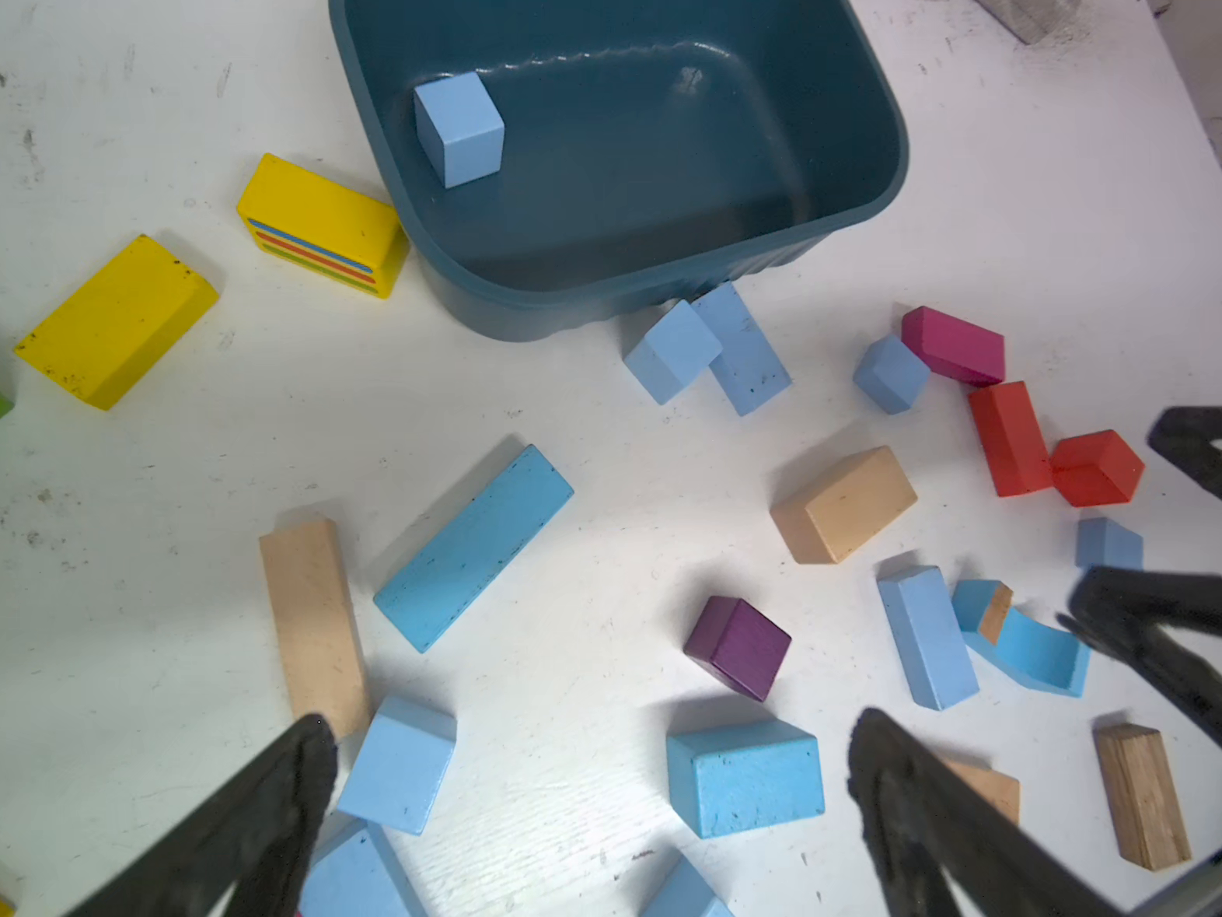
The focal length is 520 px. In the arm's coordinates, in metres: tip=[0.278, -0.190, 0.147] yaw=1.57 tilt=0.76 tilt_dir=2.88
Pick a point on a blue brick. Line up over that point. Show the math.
Blue brick: pixel (745, 776)
Going straight down, the gripper lands at: (517, 654)
Error right in the image ~ 0.091 m
Error up in the image ~ -0.044 m
Image right, in the arm's axes = (cos(yaw), sin(yaw)) = (cos(1.57), sin(1.57)) = (0.001, 1.000)
Image up, in the arm's axes = (-sin(yaw), cos(yaw)) = (-1.000, 0.001)
Move = error right * image right + error up * image up = 0.091 * (0.001, 1.000) + (-0.044) * (-1.000, 0.001) = (0.044, 0.091) m
Goal = tip + move = (0.278, -0.190) + (0.044, 0.091) = (0.322, -0.099) m
Length of the move = sqrt(0.044**2 + 0.091**2) = 0.101 m
Already lined up (within 0.02 m)? 0.101 >= 0.02, so no
